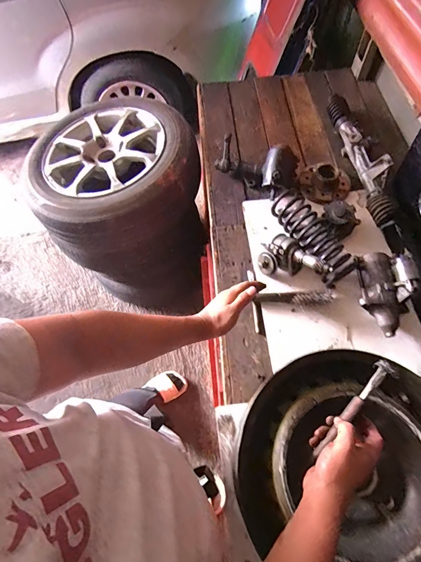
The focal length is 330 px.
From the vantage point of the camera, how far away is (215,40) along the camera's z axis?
5.216ft

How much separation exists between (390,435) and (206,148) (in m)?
0.94

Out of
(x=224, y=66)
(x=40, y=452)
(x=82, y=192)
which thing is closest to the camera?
(x=40, y=452)

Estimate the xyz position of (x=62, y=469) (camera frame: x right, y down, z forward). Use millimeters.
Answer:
(-101, 129, 224)

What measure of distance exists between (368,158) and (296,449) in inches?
31.88

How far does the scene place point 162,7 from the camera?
1.49 meters

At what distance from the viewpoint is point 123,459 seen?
30.7 centimetres

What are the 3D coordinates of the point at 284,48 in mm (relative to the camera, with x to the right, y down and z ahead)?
(268, -841, 1180)

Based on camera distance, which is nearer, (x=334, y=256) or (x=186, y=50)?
(x=334, y=256)

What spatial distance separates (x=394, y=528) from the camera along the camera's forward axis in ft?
1.59

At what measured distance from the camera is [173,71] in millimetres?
1718

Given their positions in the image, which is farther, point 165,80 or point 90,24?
point 165,80

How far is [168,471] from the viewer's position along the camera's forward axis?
1.135ft

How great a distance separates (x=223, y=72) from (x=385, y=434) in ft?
5.93

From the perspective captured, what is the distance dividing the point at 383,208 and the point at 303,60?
697 millimetres

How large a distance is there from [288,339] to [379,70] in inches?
38.14

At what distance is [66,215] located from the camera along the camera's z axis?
0.94m

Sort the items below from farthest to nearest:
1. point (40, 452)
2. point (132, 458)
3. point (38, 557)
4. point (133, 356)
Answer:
point (133, 356) > point (132, 458) > point (40, 452) > point (38, 557)

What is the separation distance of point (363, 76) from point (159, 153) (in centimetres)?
75.4

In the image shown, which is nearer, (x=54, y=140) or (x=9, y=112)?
(x=54, y=140)

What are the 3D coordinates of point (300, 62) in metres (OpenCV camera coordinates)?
(0.329, -0.793, 1.187)

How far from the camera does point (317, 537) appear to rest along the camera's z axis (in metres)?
0.36

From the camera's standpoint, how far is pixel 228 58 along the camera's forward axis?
1.67m
